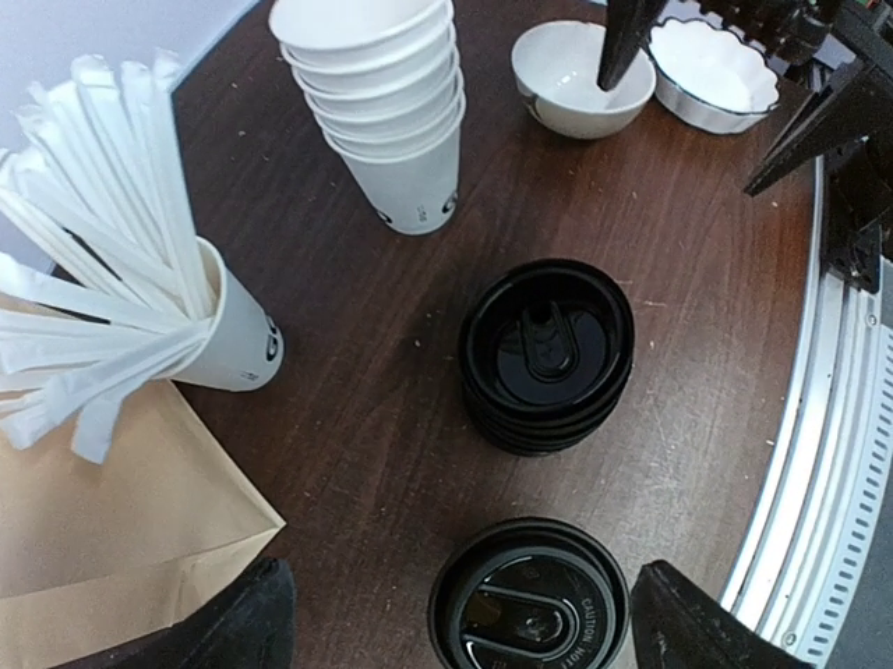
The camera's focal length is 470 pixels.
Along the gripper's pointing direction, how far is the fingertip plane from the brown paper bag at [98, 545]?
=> Approx. 33 millimetres.
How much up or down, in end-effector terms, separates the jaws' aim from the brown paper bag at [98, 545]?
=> The brown paper bag at [98, 545] is 48 millimetres down.
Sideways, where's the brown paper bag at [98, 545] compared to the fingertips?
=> Approximately 152 millimetres to the left.
